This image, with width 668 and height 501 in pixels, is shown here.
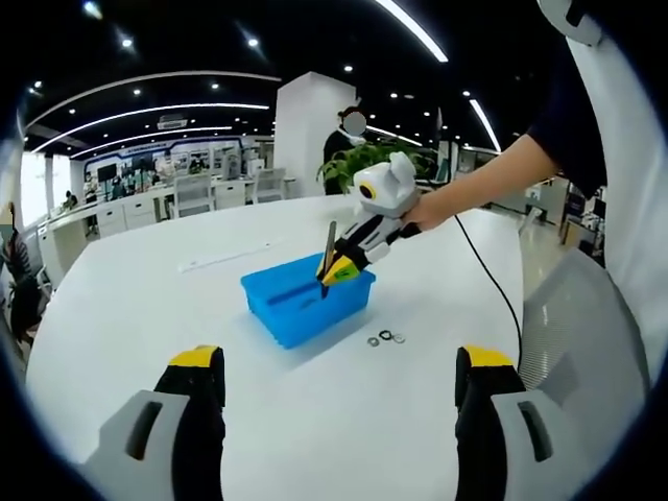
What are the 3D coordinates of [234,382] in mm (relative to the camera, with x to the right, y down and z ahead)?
(-111, 140, 185)

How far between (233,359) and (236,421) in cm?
8.4

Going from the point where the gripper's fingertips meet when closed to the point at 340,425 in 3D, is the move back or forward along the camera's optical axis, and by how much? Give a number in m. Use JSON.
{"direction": "forward", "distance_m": 0.039}

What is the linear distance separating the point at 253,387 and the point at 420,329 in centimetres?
23.2

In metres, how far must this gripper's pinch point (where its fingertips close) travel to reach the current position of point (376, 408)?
0.115

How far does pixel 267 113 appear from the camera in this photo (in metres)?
4.584

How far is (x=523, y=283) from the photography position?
40.4 centimetres

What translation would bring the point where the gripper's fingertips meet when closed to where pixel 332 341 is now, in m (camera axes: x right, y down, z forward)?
(-0.011, 0.056, 0.147)

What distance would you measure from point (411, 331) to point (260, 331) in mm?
207

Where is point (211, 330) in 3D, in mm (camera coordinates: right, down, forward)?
(-175, 109, 252)

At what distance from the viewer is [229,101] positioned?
357.4 cm

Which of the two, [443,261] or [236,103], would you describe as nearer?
[443,261]

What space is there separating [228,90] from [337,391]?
5019 mm

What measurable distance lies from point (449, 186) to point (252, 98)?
513.5 centimetres

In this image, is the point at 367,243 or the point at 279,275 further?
the point at 279,275

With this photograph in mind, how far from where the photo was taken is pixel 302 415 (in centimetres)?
16.1

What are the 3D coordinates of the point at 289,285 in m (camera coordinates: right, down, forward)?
(-0.081, 0.057, 0.355)

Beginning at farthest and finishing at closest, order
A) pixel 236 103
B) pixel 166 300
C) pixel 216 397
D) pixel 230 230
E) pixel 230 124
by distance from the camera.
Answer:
pixel 230 124
pixel 236 103
pixel 230 230
pixel 166 300
pixel 216 397

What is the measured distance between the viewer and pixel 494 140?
3.774 m

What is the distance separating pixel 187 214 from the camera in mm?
1977

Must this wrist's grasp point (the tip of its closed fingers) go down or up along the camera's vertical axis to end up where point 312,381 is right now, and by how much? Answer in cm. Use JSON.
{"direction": "down", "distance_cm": 7.9}

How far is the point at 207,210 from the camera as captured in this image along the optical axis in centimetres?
215.0

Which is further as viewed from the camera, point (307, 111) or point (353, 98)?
point (353, 98)

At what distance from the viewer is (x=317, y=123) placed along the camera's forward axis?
2.974m

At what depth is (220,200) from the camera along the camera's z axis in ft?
7.681

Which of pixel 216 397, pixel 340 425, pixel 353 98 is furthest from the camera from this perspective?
pixel 353 98

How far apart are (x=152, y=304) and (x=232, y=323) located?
17.2cm
